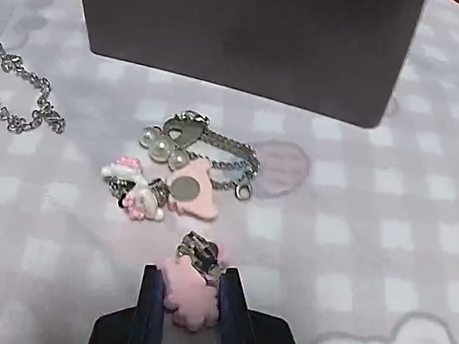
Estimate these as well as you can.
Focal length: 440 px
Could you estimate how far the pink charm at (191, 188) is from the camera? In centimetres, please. ~15.0 centimetres.
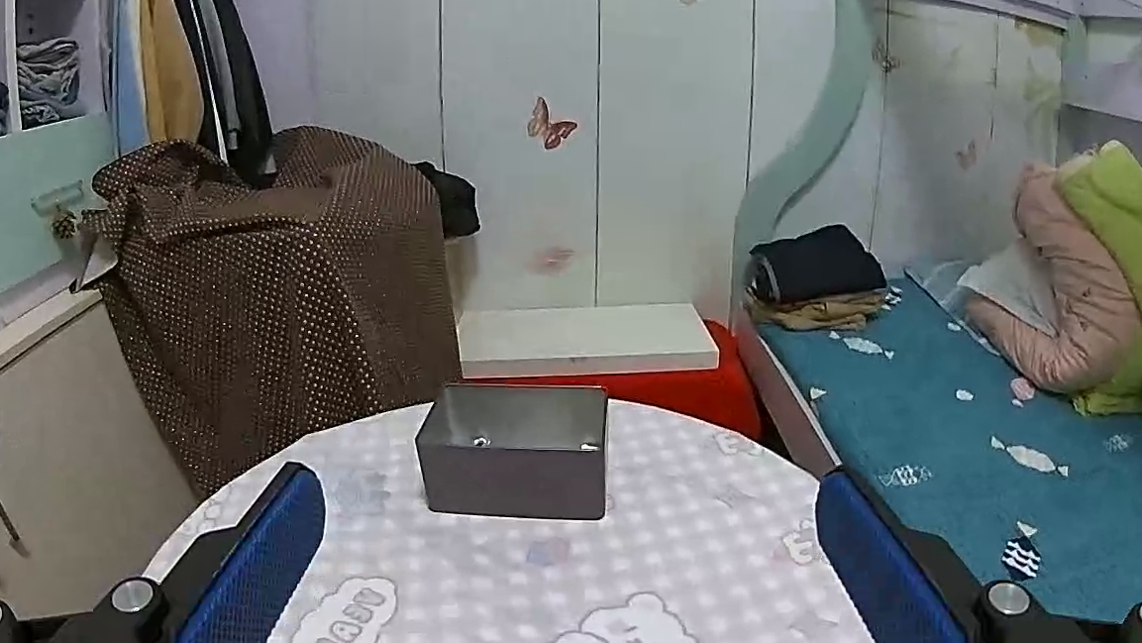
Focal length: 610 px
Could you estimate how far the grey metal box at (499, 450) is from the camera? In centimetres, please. ~43.1 centimetres.
